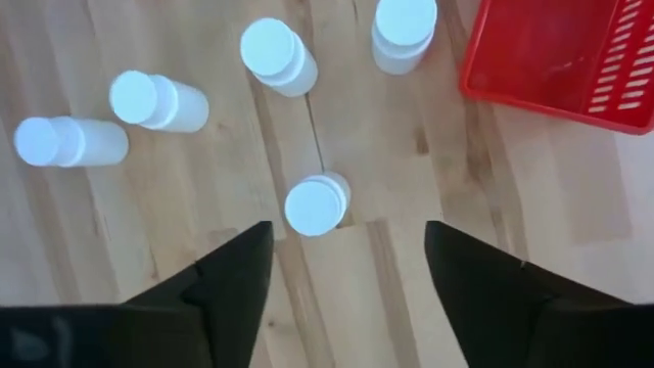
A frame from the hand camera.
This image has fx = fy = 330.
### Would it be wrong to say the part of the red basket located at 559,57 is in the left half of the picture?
Yes

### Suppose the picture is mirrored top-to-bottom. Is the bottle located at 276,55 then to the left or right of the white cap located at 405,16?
Left

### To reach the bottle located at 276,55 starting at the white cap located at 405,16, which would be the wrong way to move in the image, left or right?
Right

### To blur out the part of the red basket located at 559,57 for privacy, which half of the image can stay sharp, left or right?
Left

